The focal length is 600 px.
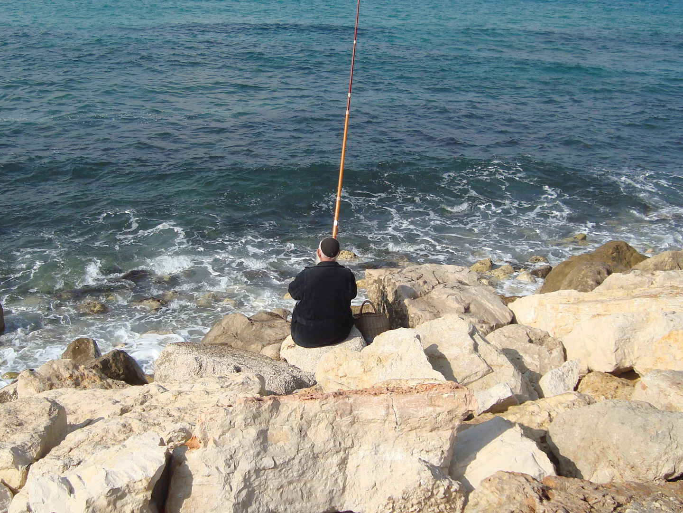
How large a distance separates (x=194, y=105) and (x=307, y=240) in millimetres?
9470

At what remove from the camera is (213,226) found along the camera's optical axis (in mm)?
12464

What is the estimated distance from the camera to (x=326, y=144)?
16.7 meters

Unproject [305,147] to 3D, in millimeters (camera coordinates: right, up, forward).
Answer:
(-984, 2980, 16441)

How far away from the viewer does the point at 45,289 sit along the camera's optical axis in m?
9.88

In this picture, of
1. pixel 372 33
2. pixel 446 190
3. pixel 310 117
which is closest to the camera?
pixel 446 190

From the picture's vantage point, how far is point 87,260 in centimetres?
1084

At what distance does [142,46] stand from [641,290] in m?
25.4

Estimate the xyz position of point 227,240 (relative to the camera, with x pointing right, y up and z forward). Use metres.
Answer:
(-2.27, 0.32, 11.96)

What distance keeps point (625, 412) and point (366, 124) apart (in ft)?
50.2

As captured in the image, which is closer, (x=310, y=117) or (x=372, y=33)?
(x=310, y=117)

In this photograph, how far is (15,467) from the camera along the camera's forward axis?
3351mm

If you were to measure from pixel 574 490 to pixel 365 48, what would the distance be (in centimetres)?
2707

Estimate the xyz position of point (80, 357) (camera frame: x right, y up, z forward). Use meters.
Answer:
(-3.30, -1.28, 7.51)

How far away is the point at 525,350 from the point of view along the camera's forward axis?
565 centimetres

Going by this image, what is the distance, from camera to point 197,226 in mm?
12426

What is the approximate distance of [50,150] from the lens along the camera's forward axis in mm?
15229

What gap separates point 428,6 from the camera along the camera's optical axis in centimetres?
4218

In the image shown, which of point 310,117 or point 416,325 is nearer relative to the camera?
point 416,325

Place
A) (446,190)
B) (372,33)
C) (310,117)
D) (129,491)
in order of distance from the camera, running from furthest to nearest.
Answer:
(372,33)
(310,117)
(446,190)
(129,491)

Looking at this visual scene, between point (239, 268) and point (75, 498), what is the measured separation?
8.00 metres

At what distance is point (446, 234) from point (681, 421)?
9.02 metres

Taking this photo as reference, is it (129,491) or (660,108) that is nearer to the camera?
(129,491)
